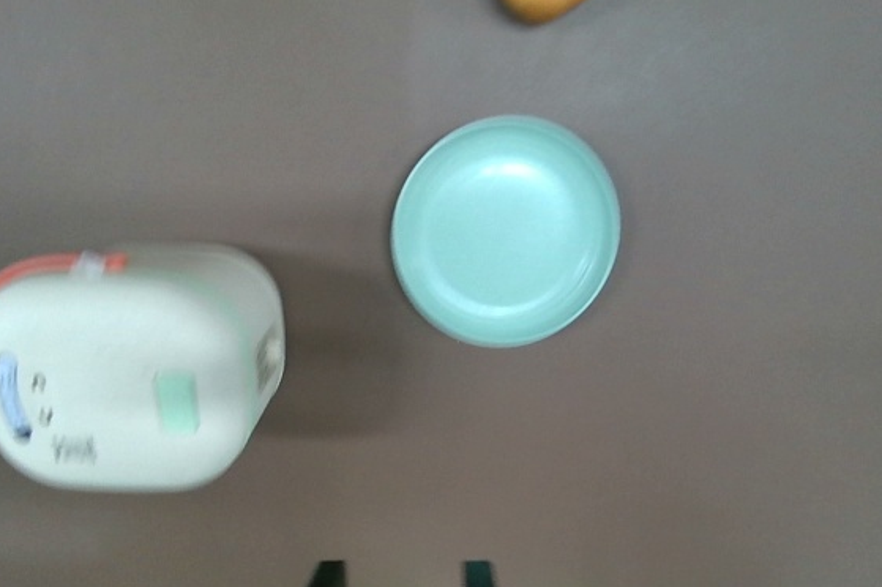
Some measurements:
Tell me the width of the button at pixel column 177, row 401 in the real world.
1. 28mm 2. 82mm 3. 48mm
1

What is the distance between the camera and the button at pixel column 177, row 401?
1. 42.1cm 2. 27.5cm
1

